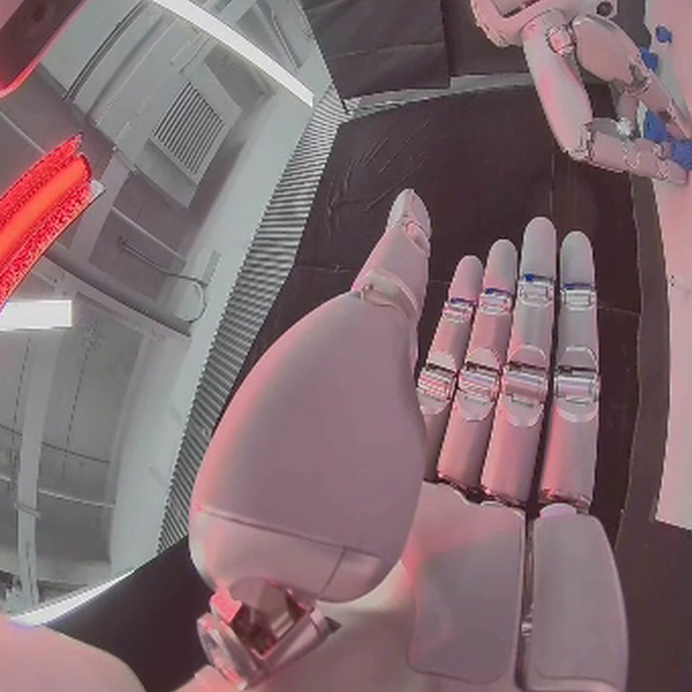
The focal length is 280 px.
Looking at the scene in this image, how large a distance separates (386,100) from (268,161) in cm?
98.3

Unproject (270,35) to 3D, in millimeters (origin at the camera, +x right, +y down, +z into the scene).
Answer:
(-781, -2282, 1894)

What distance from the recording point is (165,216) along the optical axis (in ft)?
6.406

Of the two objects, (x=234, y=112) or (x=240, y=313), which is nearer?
(x=240, y=313)

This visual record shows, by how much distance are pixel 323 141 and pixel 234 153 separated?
3.724ft

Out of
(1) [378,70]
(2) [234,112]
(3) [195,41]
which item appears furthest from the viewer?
(2) [234,112]

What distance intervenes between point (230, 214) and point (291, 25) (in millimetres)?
1444

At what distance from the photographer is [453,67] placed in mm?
930

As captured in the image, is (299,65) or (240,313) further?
(299,65)

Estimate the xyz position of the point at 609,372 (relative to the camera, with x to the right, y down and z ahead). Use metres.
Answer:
(0.676, 0.072, 0.507)

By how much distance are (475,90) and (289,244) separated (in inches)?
42.93

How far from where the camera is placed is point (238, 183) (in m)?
1.932

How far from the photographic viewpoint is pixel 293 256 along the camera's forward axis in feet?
4.478

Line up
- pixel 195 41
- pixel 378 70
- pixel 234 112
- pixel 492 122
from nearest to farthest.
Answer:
1. pixel 492 122
2. pixel 378 70
3. pixel 195 41
4. pixel 234 112

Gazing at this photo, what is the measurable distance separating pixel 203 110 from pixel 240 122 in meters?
0.396

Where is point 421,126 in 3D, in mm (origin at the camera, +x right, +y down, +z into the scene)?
(310, -756, 1006)

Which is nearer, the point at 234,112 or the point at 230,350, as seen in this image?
the point at 230,350

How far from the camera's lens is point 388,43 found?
91.7cm

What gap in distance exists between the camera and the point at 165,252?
206.7 centimetres

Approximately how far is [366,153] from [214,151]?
1496 millimetres

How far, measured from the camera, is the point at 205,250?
193.1 cm

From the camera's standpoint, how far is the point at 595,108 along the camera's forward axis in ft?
1.948

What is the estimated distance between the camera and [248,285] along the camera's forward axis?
5.042 ft
